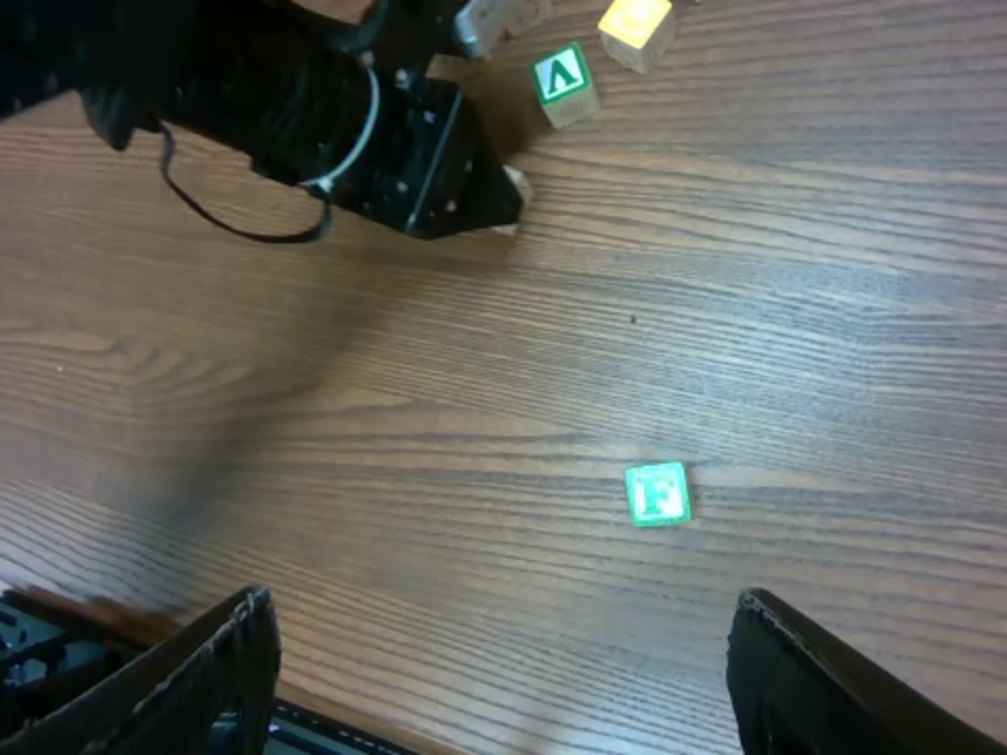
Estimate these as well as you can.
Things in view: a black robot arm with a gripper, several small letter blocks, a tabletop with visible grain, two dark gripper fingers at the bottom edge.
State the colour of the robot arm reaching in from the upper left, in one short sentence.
The robot arm is black.

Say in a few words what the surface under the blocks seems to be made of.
Brown wood or wood-look laminate

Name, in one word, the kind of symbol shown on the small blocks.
Letters

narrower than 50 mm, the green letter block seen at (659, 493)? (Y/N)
Y

